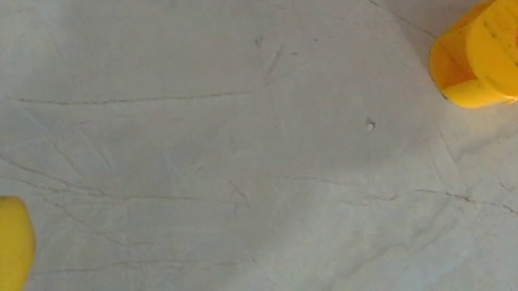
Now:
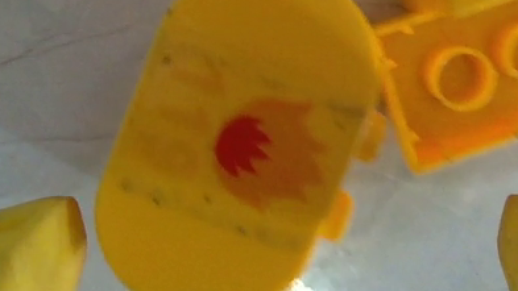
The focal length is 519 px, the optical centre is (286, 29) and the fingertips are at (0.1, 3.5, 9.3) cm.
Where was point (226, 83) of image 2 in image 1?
out of view
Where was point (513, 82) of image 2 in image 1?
out of view
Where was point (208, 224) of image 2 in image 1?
[507, 55]
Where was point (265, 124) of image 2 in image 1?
out of view
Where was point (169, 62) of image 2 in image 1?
out of view
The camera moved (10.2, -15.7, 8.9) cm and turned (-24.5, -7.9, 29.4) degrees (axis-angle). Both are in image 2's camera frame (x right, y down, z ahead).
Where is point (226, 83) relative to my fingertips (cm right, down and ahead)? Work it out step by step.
Match in image 1: out of view, so can't triangulate
Depth by eye ≈ 8.5 cm
Right of the camera = (x - centre x) × depth / focal length = (226 - 286) × 8.5 / 519 = -1.0 cm
Down from the camera = (y - centre y) × depth / focal length = (83 - 29) × 8.5 / 519 = 0.9 cm
Offset = (right, down, depth) - fingertips = (-1.0, 0.9, 8.5) - (0.1, 3.5, 9.3) = (-1.1, -2.6, -0.8) cm
Is that point where the fingertips would close? no
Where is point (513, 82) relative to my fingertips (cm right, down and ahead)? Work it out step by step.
Match in image 1: out of view, so can't triangulate
Depth by eye ≈ 10.8 cm
Right of the camera = (x - centre x) × depth / focal length = (513 - 286) × 10.8 / 519 = 4.7 cm
Down from the camera = (y - centre y) × depth / focal length = (82 - 29) × 10.8 / 519 = 1.1 cm
Offset = (right, down, depth) - fingertips = (4.7, 1.1, 10.8) - (0.1, 3.5, 9.3) = (4.6, -2.4, 1.5) cm
Is that point where the fingertips would close? no
